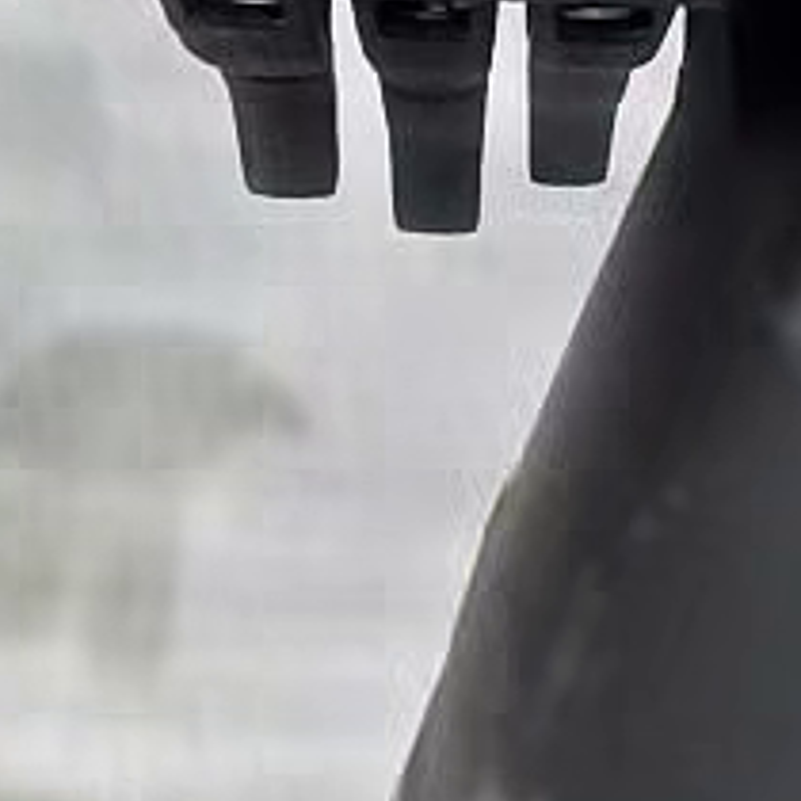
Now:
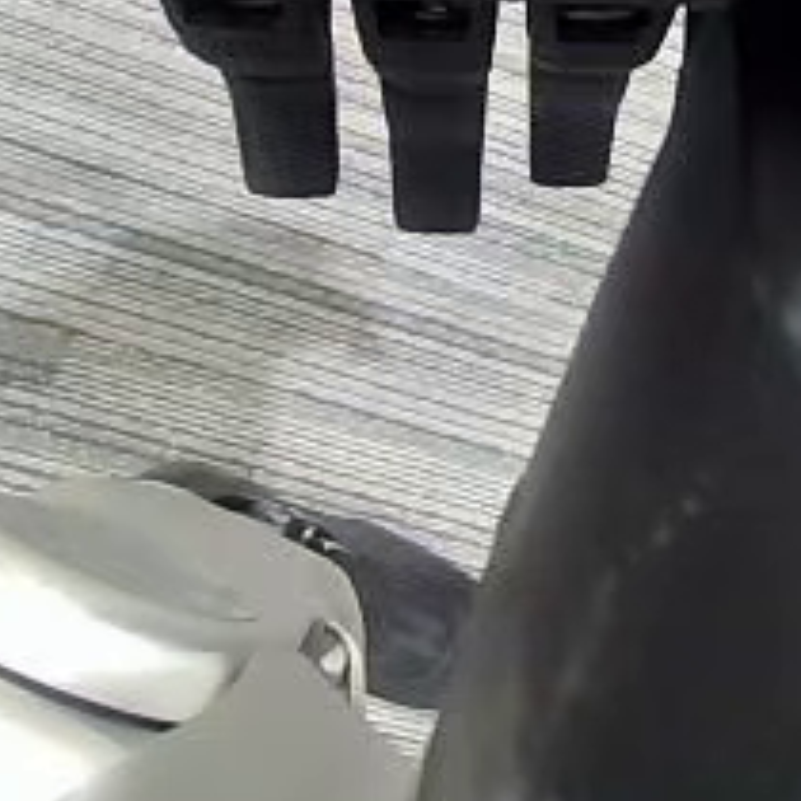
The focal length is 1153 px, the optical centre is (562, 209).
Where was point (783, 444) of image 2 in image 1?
on the gripper
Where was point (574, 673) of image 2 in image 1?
on the gripper
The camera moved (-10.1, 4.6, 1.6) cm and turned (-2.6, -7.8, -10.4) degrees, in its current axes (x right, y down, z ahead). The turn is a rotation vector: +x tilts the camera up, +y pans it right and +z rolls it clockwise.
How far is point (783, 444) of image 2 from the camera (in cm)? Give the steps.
Same point in image 1: it moves with the camera, so can't triangulate
Estimated depth ≈ 6.8 cm
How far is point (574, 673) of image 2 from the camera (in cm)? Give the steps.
Same point in image 1: it moves with the camera, so can't triangulate
Estimated depth ≈ 8.1 cm
